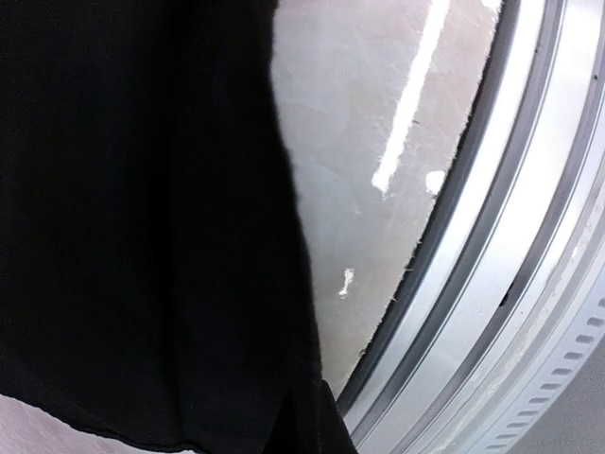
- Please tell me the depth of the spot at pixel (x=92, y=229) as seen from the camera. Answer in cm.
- 9.8 centimetres.
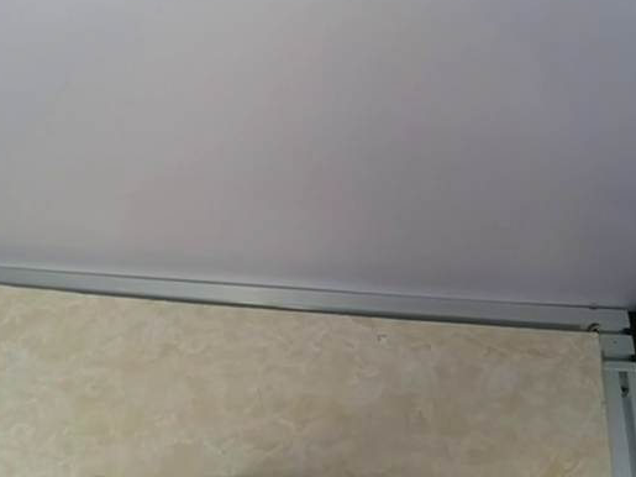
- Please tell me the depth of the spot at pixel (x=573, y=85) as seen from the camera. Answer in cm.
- 40.6 centimetres.
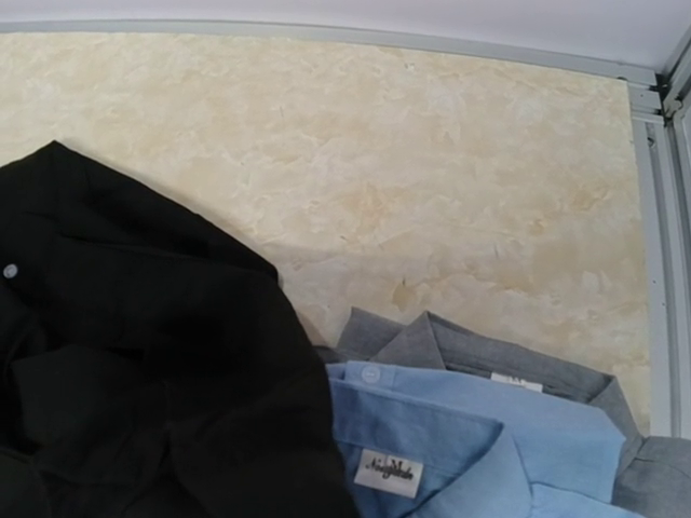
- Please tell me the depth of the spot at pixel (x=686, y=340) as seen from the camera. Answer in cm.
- 37.3 centimetres.
